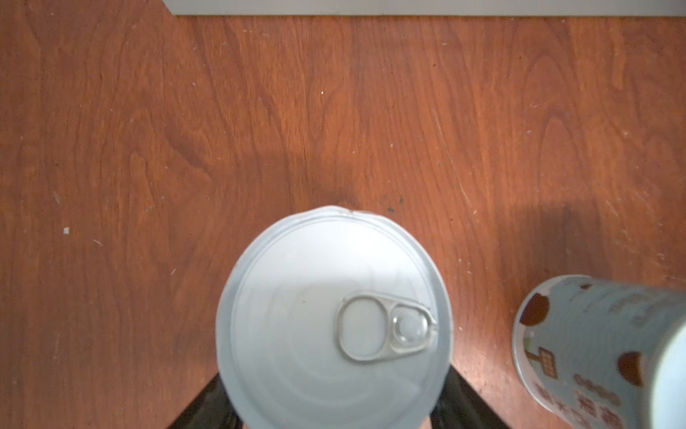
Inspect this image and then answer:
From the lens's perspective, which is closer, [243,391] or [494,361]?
[243,391]

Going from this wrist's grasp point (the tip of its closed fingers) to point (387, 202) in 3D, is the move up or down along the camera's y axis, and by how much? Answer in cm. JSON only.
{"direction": "up", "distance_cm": 6.3}

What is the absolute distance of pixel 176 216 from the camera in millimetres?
141

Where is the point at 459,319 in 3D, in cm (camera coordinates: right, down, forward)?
(7.0, 5.1, 13.8)

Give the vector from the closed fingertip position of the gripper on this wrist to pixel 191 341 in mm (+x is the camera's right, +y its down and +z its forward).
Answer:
(-81, 11, 41)

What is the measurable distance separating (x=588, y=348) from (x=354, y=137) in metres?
0.14

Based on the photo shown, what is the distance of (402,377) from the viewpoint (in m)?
0.07

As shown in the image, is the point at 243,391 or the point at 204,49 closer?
the point at 243,391

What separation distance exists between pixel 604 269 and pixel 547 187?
55 millimetres

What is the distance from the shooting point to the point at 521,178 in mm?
145

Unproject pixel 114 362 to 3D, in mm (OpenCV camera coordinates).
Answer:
(-124, 72, 134)

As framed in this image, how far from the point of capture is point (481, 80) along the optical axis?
5.89 inches

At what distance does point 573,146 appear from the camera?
0.15 metres

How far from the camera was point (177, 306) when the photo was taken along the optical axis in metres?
0.14

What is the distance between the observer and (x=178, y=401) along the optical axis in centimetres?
13.3

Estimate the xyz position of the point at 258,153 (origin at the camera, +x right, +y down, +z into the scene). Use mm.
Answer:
(-47, -39, 144)

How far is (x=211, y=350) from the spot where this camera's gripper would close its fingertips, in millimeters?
82

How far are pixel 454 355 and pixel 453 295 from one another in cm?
3.1

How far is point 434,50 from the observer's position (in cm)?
15.1

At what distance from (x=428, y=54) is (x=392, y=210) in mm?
95

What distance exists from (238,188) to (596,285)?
193mm

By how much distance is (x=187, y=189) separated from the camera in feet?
0.47

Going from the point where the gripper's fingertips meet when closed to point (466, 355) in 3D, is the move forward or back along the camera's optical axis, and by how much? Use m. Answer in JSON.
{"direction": "forward", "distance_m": 0.043}

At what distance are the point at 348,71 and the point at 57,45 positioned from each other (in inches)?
7.05
